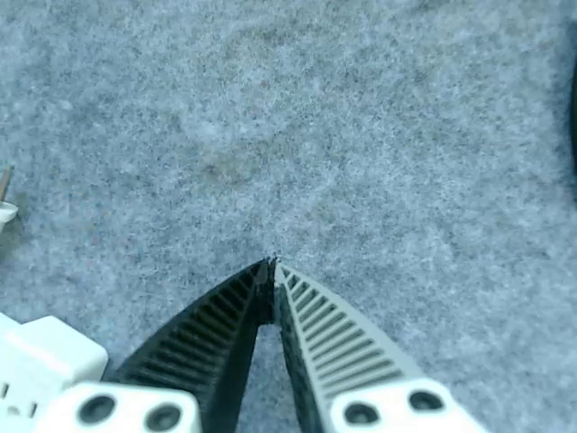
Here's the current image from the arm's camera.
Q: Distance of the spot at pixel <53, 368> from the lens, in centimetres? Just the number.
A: 11.9
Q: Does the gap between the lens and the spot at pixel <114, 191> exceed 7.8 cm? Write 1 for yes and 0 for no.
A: 1
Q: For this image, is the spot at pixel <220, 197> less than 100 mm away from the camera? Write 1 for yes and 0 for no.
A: 0
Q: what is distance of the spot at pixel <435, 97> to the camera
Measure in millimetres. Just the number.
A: 121
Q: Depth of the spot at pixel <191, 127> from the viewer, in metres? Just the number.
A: 0.136
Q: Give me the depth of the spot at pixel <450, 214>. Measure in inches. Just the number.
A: 4.7
